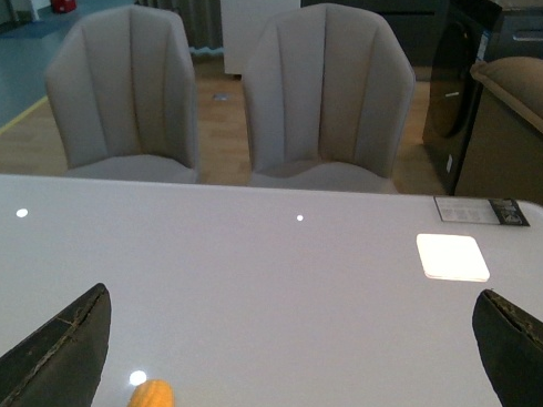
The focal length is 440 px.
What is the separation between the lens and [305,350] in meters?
0.510

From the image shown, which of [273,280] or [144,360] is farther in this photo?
[273,280]

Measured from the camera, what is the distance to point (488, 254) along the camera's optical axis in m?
0.668

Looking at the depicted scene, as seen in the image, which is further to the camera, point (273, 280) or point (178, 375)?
point (273, 280)

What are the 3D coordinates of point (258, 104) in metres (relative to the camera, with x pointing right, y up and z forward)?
(-0.037, 0.280, 1.251)

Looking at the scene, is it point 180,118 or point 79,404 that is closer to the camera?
point 79,404

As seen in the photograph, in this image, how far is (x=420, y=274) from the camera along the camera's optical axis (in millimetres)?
628

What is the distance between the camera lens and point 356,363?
0.498 meters

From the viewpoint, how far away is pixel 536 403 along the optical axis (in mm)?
82

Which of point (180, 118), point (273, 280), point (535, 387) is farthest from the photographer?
point (180, 118)

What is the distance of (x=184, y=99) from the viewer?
1298 millimetres

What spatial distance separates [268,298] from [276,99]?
81.2 centimetres

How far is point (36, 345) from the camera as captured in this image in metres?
0.076

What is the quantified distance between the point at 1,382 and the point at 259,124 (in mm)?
1255

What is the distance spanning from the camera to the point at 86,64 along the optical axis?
129.7 centimetres

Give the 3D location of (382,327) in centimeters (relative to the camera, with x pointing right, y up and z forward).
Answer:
(13.6, -15.2, 54.3)

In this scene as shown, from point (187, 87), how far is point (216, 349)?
0.940m

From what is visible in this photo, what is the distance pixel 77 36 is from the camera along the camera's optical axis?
4.100ft

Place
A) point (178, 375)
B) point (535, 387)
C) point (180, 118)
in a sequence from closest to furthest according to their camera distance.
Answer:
point (535, 387), point (178, 375), point (180, 118)

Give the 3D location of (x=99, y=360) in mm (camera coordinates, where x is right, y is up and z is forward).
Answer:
(-37, -33, 92)

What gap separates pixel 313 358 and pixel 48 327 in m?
0.456

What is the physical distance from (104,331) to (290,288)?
0.515m

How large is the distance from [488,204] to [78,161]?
1.225m
